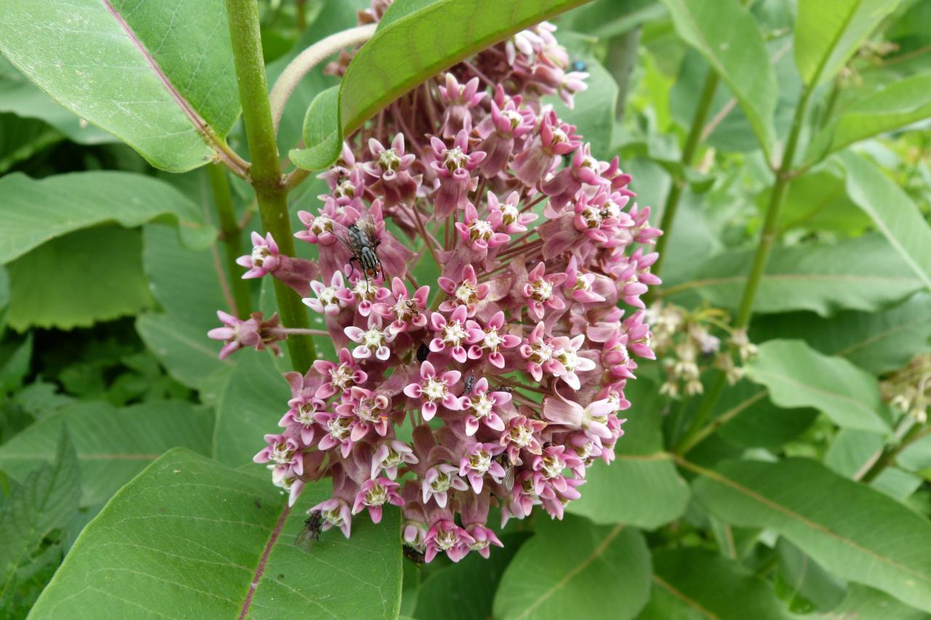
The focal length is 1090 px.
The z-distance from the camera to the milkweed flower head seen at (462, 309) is 173 millimeters.
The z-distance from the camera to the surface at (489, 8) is 168 millimeters.
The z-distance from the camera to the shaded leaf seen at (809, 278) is 286 millimeters.
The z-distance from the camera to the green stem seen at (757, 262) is 262 millimeters.
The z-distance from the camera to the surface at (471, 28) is 171 millimeters.
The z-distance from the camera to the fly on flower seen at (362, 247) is 179 millimeters.
